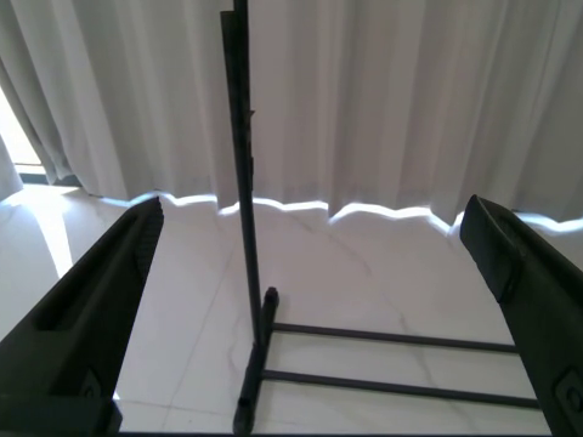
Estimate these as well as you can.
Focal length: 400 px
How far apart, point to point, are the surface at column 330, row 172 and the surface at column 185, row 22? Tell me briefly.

About 0.69 m apart.

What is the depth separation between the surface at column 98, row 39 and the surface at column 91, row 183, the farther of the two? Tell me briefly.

0.30 m farther.

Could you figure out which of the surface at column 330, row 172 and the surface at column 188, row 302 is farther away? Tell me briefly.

It would be the surface at column 330, row 172.

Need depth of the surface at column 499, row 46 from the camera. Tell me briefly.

Approximately 1.15 m.

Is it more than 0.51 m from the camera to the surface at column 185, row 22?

Yes

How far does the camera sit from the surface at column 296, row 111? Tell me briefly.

I'd estimate 1.36 m.

